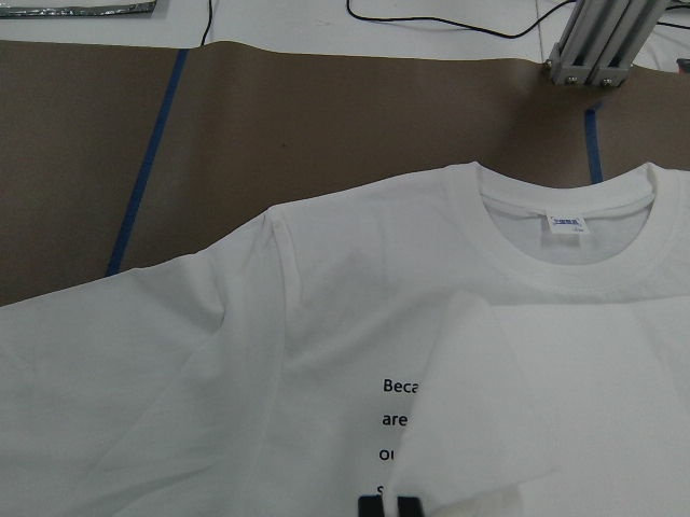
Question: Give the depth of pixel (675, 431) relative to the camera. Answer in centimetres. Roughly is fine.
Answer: 34 cm

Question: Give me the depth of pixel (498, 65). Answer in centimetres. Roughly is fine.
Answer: 49 cm

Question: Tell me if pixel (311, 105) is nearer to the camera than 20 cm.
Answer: no

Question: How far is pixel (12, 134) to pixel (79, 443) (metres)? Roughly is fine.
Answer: 0.30 m

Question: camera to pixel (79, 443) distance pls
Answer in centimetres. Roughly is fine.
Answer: 34 cm

